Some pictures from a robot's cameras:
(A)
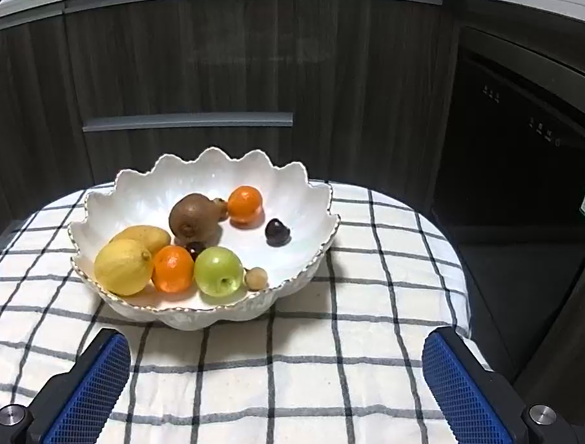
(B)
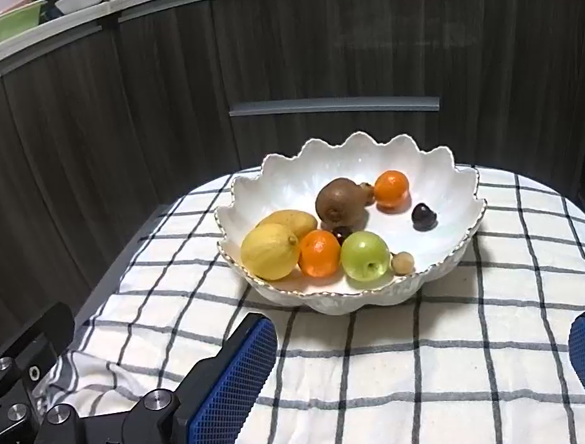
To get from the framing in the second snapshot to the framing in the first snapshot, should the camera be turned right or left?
right

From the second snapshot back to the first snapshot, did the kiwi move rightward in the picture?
no

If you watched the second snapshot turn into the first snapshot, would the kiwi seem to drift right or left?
left

